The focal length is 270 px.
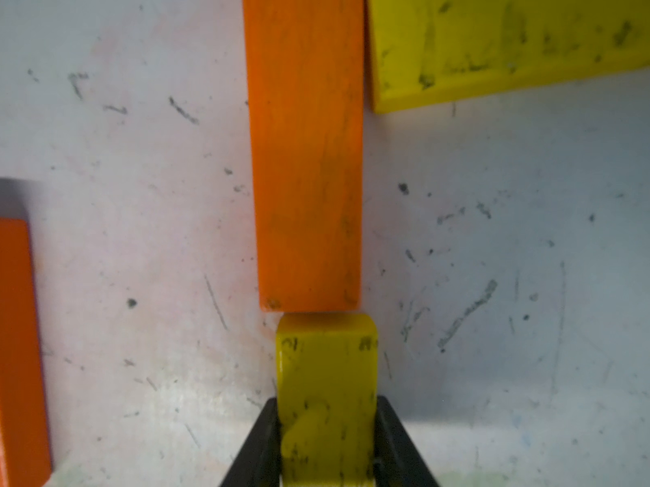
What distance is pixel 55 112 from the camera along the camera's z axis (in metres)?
0.082

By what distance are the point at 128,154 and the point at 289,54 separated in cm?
5.7

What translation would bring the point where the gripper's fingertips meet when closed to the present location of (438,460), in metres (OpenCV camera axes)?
(0.043, 0.021, 0.006)

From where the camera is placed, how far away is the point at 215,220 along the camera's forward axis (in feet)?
0.287

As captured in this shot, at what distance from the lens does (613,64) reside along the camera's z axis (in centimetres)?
7.4

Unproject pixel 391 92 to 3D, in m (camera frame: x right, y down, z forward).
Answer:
(0.016, -0.035, 0.070)

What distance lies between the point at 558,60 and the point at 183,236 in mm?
112

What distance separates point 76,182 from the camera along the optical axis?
8.5 cm

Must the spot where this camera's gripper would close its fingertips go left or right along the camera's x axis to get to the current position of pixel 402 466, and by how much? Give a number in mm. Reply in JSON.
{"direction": "right", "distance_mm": 19}

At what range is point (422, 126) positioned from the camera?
3.32 inches

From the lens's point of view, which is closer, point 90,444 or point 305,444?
point 305,444

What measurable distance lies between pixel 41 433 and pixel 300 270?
0.109 m

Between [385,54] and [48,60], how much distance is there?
0.097m

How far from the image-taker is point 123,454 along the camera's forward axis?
9.8 centimetres

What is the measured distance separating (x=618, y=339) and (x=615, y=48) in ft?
0.274

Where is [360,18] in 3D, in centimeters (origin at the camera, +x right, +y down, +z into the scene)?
(0.8, -5.0, 6.7)

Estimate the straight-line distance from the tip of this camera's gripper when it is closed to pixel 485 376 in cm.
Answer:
5.7

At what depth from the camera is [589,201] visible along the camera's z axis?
0.088 m

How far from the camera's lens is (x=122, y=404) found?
96 mm

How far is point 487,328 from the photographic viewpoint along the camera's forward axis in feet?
0.301

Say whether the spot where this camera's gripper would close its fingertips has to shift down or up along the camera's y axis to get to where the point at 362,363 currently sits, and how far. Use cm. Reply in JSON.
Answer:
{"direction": "up", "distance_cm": 2.3}

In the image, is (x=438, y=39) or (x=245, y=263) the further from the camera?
(x=245, y=263)

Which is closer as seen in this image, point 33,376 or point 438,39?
point 438,39

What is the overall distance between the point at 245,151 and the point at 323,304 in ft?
0.162

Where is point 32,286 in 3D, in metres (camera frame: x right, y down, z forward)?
(-0.095, 0.013, 0.087)
